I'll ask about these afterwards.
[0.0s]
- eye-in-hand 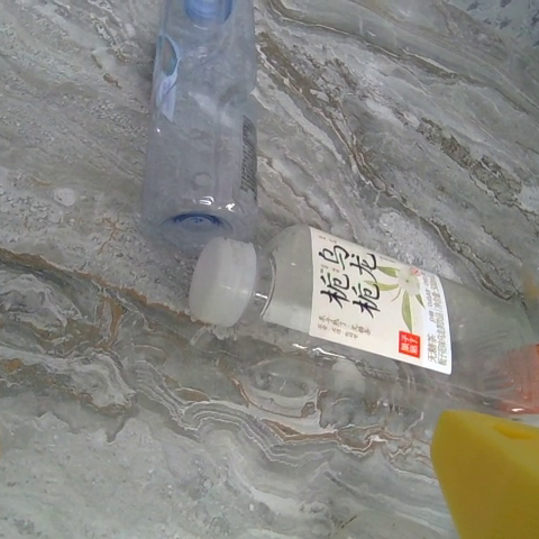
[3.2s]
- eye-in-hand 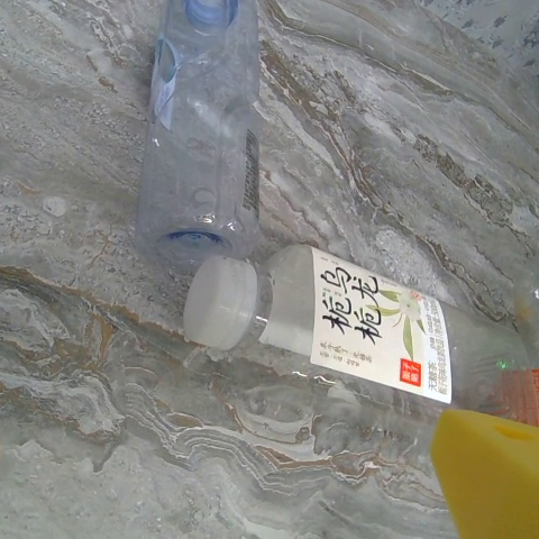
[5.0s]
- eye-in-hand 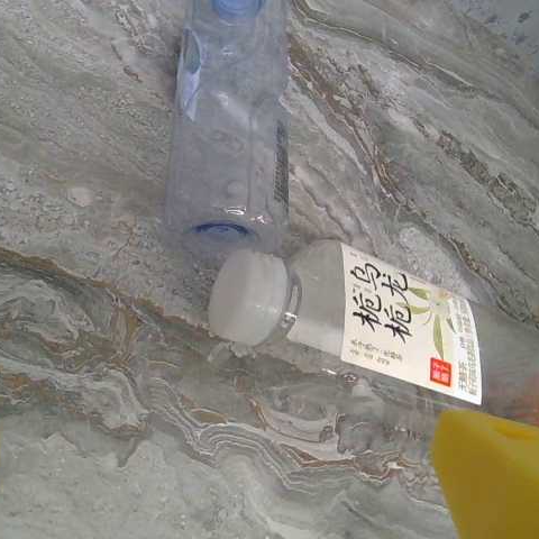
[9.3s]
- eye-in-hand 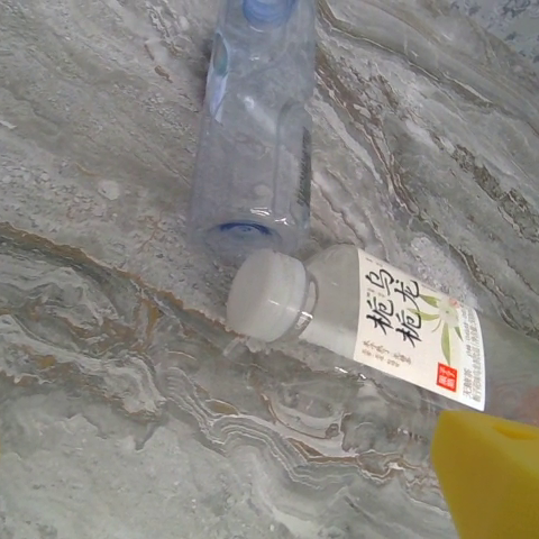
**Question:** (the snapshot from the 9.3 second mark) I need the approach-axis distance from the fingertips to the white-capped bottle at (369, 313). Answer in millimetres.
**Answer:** 98mm

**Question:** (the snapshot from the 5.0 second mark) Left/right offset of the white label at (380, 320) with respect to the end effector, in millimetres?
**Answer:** 73mm right

